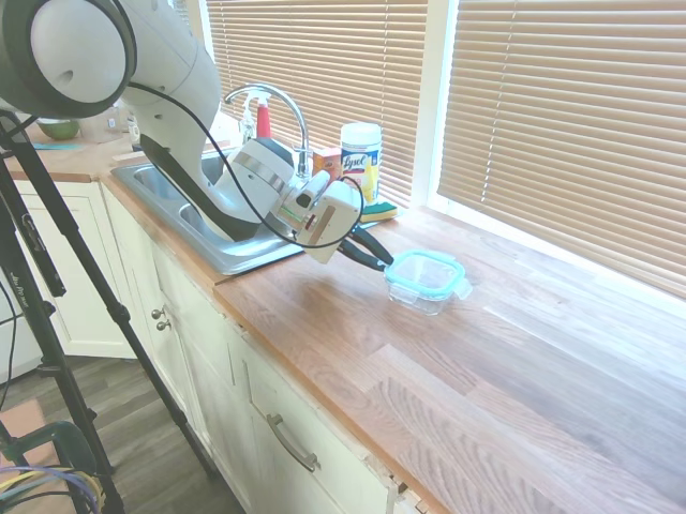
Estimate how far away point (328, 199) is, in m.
0.717
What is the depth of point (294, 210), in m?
0.755
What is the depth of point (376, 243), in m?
0.783
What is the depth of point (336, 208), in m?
0.733
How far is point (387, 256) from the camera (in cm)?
78.4
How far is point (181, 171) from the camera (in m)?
0.549
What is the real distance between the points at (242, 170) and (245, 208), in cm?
5.9
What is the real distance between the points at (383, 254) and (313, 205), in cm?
15.7
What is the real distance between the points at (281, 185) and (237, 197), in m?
0.076
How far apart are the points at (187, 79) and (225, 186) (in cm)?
21.5
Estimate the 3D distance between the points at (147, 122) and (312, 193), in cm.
28.6
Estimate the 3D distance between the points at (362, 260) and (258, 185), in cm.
25.3
